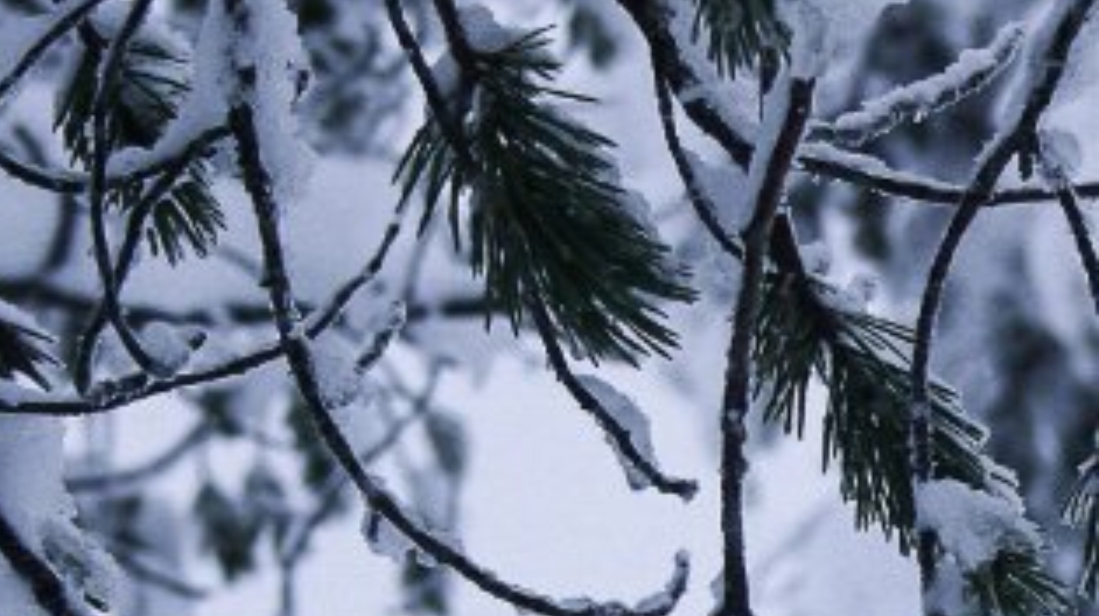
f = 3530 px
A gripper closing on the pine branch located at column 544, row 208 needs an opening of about 51 mm.
